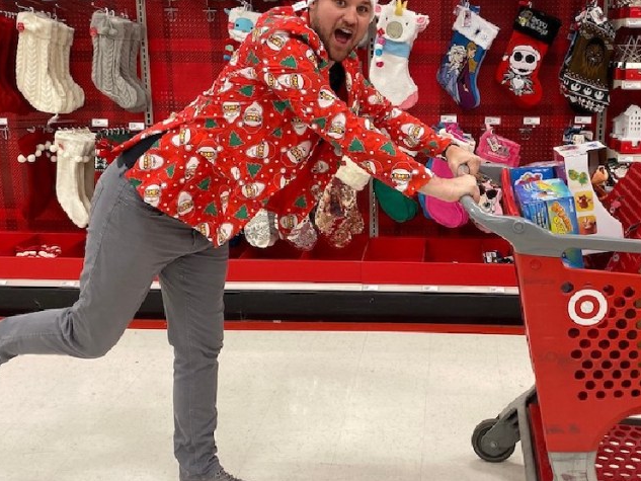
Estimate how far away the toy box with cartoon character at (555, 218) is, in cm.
191.9
